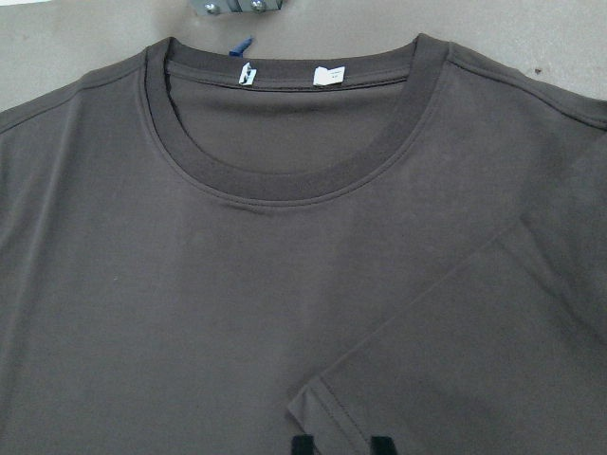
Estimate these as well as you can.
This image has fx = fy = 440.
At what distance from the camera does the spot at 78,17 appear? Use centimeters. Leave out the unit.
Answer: 33.6
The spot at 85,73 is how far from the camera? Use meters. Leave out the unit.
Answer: 0.319
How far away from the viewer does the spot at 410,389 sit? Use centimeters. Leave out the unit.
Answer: 21.7
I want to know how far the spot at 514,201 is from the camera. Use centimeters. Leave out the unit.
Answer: 23.1
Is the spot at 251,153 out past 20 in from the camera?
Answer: No.
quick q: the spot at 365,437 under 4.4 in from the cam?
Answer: No.
